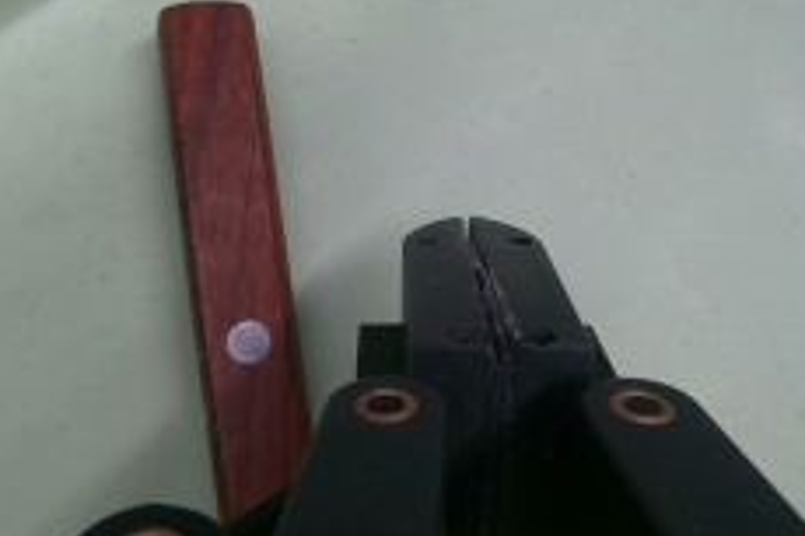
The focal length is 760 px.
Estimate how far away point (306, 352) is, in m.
0.12
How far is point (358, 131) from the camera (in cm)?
13.9
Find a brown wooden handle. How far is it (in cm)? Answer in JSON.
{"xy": [211, 54], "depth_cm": 13.1}
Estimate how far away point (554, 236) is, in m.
0.14
